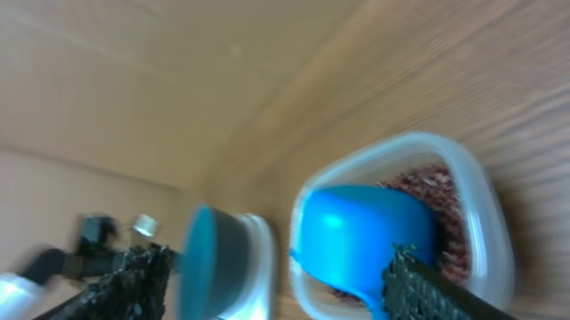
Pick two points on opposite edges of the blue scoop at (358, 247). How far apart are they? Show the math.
Physical span ≈ 7.3 cm
Endpoints: (332, 286), (398, 190)
Span in pixels = sqrt((398 - 332)^2 + (286 - 190)^2) = 116 px
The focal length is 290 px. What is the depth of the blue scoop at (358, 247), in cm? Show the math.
Depth = focal length * physical span / span in pixels = 290 * 7.3 / 116 = 18.2 cm
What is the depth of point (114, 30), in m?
0.487
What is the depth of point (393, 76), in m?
0.299
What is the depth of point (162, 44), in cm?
50.7
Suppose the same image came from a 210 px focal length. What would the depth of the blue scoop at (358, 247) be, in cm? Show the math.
Depth = focal length * physical span / span in pixels = 210 * 7.3 / 116 = 13.2 cm
